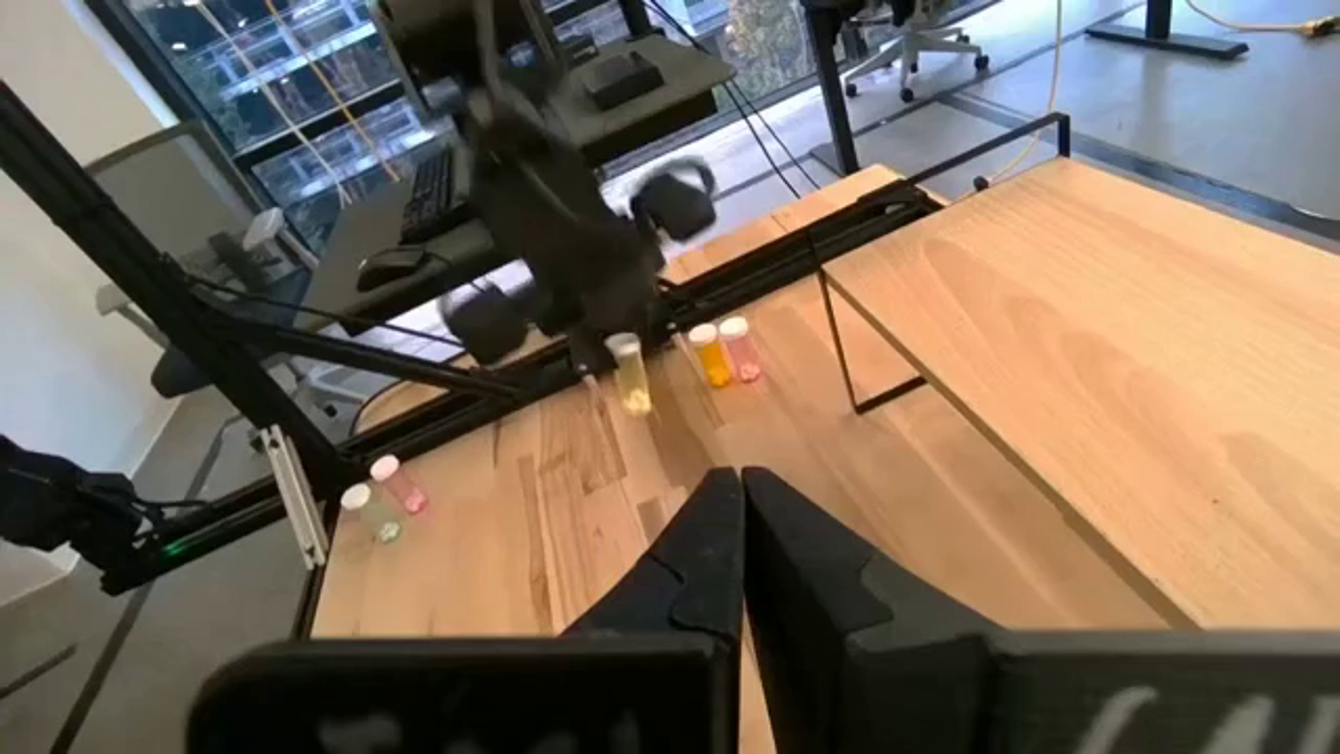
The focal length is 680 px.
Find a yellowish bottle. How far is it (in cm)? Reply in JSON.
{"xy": [704, 342], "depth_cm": 64.6}
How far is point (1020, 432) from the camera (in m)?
0.319
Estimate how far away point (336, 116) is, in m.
3.292
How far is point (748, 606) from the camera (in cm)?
8.9
